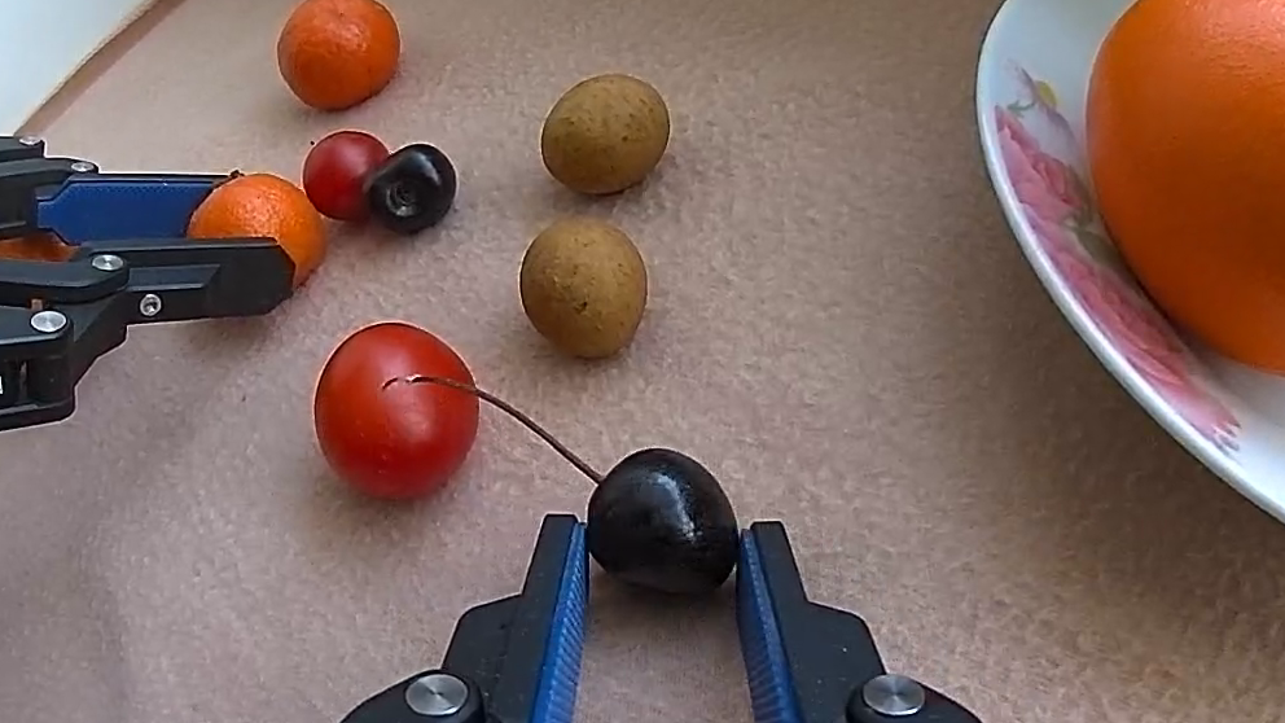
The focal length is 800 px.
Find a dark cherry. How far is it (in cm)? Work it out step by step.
Pixel: (661, 518)
Edges: (641, 588), (691, 458)
Span in the image = √((691 − 641)² + (588 − 458)²) = 139 px
Physical span ≈ 2.1 cm
Distance from the camera = focal length × physical span / span in the image = 800 × 2.1 / 139 = 12.1 cm
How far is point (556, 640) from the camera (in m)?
0.09
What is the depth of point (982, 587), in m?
0.12
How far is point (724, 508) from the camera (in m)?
0.12
